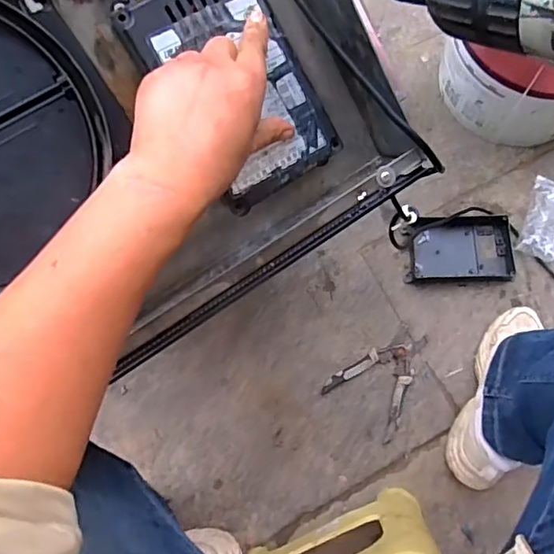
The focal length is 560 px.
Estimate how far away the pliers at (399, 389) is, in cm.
83.4
